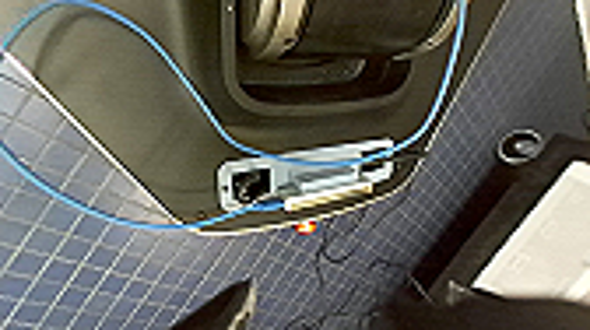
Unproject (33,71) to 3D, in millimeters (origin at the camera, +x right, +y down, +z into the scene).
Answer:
(-179, -70, 217)

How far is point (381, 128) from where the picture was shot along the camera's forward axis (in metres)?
0.376

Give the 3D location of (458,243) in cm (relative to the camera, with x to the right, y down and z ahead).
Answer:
(69.1, 29.4, 129.4)

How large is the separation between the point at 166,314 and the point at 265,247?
28.2cm

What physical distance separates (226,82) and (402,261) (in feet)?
3.566

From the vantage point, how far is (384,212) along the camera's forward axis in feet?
3.256

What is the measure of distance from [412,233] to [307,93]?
3.077 ft

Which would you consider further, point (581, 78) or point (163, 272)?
point (581, 78)

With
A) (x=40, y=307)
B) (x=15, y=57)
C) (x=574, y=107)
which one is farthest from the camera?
(x=574, y=107)

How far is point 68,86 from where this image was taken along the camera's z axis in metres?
0.229

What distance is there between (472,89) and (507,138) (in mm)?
308

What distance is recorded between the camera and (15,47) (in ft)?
0.688

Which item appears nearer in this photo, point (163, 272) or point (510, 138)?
point (163, 272)

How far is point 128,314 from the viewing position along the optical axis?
0.701 m

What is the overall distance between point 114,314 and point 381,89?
71.7 cm

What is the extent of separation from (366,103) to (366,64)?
0.083 meters

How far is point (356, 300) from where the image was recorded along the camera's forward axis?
111.5cm

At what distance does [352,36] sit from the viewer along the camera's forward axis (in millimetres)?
240

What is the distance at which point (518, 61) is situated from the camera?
1.006 metres

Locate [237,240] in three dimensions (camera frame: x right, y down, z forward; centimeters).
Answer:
(-13.2, 16.5, 76.7)

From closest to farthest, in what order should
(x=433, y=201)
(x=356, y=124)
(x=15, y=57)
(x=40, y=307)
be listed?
(x=15, y=57), (x=356, y=124), (x=40, y=307), (x=433, y=201)

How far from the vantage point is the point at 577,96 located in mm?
1281

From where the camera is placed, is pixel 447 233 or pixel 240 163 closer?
pixel 240 163
